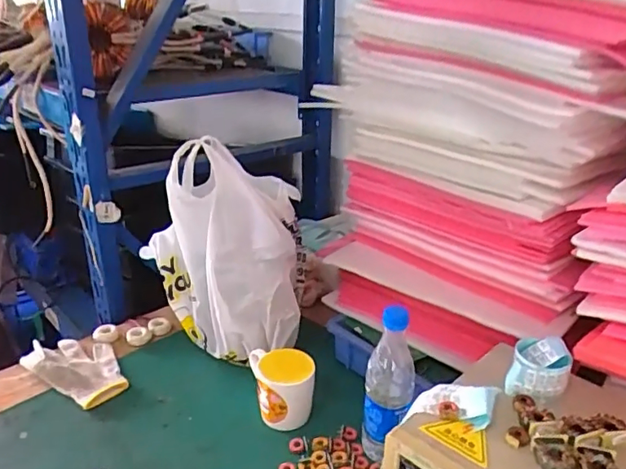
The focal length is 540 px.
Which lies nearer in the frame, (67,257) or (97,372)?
(97,372)

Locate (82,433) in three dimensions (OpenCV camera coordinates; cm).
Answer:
(-33.8, 29.2, 79.3)

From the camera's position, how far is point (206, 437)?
31.57 inches

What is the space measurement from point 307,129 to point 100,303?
2.185ft

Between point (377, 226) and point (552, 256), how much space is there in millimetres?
302

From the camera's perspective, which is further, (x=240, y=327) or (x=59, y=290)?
(x=59, y=290)

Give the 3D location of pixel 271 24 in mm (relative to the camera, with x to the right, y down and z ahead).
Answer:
(-101, -517, 1332)

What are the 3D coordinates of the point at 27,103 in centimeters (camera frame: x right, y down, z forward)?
(-55.8, -25.7, 105.6)

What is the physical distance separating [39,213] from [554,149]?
3.812 feet

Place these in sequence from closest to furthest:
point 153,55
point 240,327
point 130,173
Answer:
1. point 240,327
2. point 130,173
3. point 153,55

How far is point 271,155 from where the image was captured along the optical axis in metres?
1.28

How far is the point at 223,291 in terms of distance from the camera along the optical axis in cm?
85.1

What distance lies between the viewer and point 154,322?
1.01m

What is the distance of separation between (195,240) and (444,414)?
1.537 ft

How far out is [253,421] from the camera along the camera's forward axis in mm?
825

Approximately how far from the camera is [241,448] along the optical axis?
78.7 centimetres

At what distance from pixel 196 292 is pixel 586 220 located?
58.8cm

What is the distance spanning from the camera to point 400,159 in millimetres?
890

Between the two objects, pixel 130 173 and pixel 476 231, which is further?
pixel 130 173

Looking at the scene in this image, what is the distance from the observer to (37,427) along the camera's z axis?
0.80 meters

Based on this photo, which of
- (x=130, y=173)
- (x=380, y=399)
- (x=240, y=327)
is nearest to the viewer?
(x=380, y=399)

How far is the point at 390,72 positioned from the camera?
33.87 inches

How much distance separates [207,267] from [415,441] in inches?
17.31
